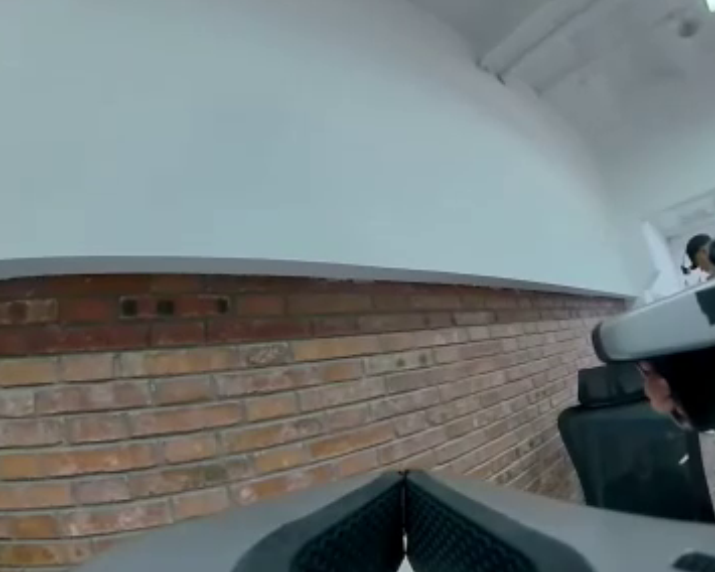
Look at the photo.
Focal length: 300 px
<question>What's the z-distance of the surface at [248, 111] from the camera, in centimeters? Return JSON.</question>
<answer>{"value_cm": 66.6}</answer>
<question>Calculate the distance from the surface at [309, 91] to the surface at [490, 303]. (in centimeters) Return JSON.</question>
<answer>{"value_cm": 92.3}</answer>
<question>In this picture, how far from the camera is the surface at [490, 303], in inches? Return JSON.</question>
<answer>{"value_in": 42.8}</answer>
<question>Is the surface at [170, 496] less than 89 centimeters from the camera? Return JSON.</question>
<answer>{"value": true}</answer>
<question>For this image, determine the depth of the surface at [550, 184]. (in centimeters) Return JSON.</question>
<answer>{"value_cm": 147.9}</answer>
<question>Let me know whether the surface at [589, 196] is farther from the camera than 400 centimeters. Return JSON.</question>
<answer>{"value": false}</answer>
